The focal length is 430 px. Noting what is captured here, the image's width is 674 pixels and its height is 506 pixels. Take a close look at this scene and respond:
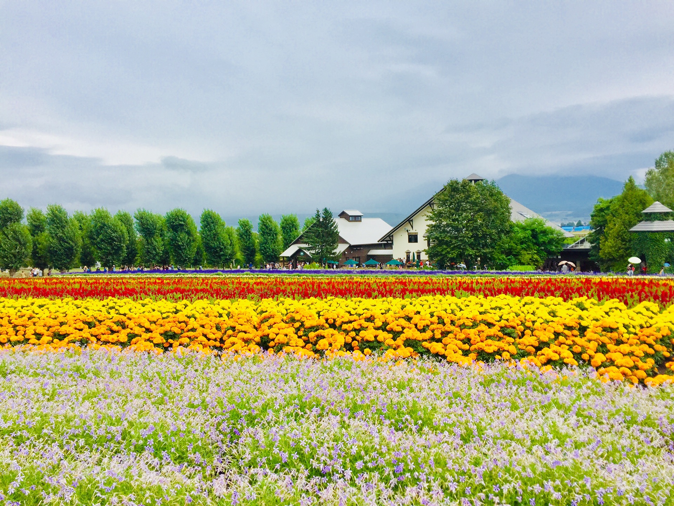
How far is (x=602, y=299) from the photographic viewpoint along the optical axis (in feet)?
42.3

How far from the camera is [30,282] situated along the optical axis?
85.5 feet

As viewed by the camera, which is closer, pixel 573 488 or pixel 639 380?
pixel 573 488

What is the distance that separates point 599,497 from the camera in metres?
3.16

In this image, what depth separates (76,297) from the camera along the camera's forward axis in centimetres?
1634

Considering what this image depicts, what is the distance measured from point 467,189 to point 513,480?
41.3 meters

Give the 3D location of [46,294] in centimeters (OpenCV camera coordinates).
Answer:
(-1225, 177, 1823)

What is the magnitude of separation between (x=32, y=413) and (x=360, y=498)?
3.79 m

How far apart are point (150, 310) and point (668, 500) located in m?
11.4

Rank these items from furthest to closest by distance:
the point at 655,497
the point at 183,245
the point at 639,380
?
the point at 183,245 → the point at 639,380 → the point at 655,497

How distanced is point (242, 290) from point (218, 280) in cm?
983

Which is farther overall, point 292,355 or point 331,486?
point 292,355

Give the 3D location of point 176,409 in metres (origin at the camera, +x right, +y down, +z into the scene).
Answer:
(-1.83, 1.77, 4.91)

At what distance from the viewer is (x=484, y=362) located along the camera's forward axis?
8.05 metres

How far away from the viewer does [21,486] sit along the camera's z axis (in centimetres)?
343

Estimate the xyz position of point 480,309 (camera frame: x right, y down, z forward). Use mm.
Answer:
(3251, 1288, 9828)

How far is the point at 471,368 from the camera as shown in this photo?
6.66 m

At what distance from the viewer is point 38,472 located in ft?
11.8

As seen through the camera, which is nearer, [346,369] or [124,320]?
[346,369]

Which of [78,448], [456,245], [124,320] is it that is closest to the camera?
[78,448]

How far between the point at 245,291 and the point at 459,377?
11.5 m

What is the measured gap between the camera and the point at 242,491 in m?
3.47

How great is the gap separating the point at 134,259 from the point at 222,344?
64.6m
